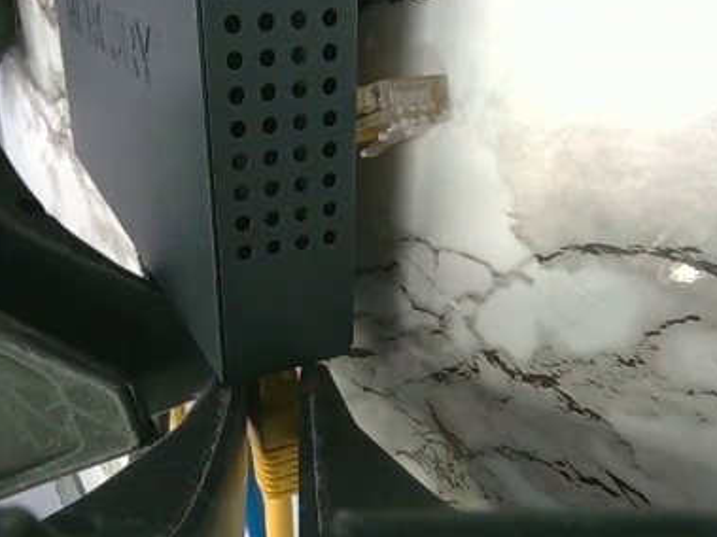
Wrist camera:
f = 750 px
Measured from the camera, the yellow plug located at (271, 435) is 5 inches away.
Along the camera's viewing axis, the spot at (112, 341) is 7 inches out.
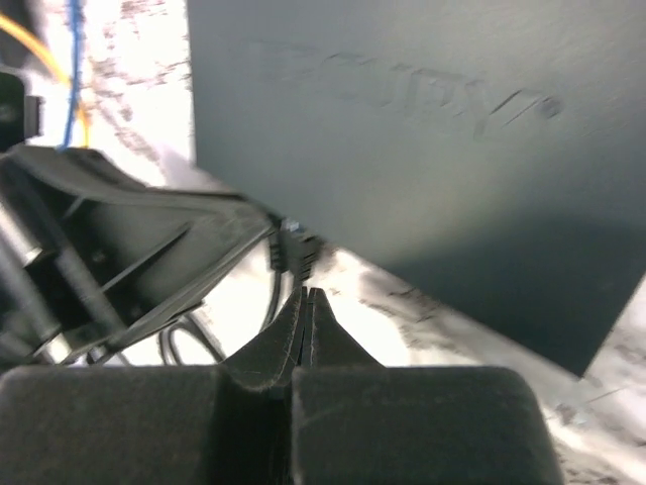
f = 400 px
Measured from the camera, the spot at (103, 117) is 12 inches away.
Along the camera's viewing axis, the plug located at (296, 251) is 6 inches out.
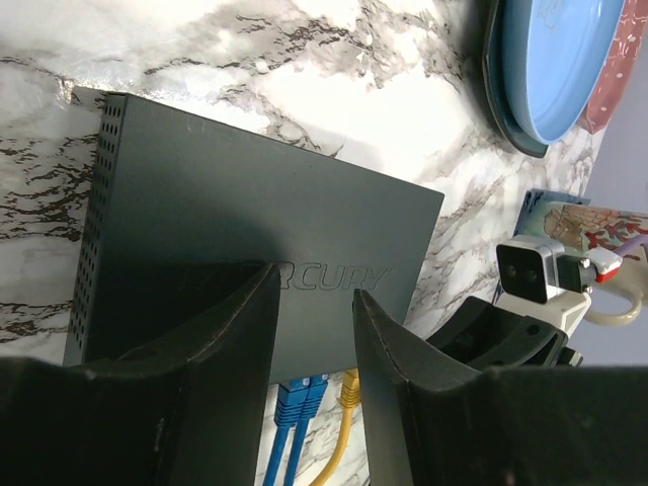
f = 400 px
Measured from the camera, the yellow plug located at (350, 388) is 9 inches away.
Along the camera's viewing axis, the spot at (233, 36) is 6 inches out.
